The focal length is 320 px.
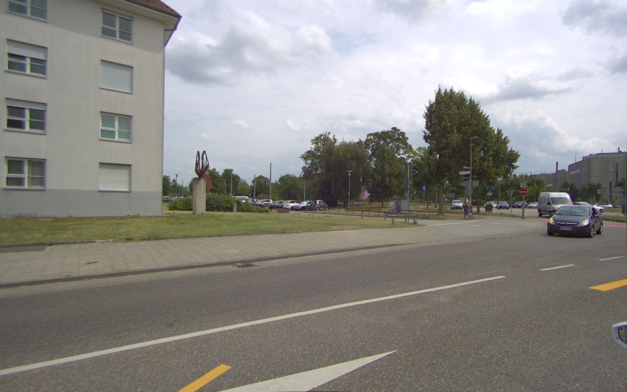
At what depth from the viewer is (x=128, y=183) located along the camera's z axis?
18.4m

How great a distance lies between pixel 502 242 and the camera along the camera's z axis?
1188 centimetres

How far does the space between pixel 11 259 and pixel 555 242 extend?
16.4 meters

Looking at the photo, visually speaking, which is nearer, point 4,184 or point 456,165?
point 4,184

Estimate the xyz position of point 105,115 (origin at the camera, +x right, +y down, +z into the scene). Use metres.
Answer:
(-11.73, -4.43, 17.94)

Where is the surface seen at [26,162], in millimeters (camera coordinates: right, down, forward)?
(-14490, -1743, 16128)

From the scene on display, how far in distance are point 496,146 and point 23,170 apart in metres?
41.9

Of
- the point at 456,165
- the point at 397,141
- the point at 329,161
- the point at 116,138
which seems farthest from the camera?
the point at 397,141

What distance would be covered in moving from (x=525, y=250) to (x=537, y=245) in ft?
4.91

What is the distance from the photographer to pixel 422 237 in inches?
524

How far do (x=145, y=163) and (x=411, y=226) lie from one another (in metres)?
15.7

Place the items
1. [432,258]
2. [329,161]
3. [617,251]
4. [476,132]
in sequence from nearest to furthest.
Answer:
[432,258] < [617,251] < [476,132] < [329,161]

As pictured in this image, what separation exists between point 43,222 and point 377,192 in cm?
4120

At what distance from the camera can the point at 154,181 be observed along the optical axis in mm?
19163

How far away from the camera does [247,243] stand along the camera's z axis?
10470mm

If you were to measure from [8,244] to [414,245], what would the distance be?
12.1 metres

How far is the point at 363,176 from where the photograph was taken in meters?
53.4

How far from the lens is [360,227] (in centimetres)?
1629

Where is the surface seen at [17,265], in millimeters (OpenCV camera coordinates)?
(-6373, 1374, 6861)

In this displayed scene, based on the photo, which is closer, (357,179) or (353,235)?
(353,235)

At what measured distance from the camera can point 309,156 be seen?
61382mm

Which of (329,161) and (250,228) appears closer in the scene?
(250,228)

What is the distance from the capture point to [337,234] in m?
13.4
